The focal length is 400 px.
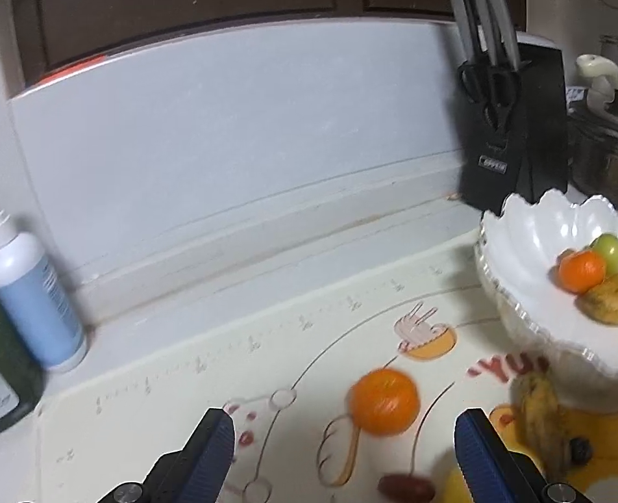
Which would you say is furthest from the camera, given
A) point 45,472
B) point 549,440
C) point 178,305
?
point 178,305

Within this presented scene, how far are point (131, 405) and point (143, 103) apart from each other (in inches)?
10.46

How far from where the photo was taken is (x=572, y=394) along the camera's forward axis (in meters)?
0.238

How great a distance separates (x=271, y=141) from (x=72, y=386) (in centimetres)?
31.2

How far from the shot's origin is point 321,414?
0.261 meters

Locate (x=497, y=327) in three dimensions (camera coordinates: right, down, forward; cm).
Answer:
(16.2, 6.2, 31.2)

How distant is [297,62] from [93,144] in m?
0.216

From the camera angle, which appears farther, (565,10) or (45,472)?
(565,10)

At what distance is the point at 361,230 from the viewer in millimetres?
481

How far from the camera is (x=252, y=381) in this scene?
0.294 metres

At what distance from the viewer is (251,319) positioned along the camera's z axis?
359mm

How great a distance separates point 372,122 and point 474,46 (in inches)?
6.21

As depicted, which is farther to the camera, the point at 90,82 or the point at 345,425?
the point at 90,82

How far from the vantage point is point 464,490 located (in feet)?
0.514

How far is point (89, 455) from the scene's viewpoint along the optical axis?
24.2cm

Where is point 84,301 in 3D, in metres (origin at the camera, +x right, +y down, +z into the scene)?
(-0.234, 0.044, 0.366)

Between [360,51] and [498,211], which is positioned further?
[498,211]

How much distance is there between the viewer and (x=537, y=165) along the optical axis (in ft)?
1.466

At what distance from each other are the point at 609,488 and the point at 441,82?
48.5 cm

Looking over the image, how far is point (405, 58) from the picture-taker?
43.8 centimetres

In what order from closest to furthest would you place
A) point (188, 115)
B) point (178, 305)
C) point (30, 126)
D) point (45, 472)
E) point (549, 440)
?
1. point (549, 440)
2. point (45, 472)
3. point (30, 126)
4. point (188, 115)
5. point (178, 305)

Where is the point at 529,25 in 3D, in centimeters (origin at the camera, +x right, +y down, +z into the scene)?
(38.7, -43.9, 57.3)

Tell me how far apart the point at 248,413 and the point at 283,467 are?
2.10 inches
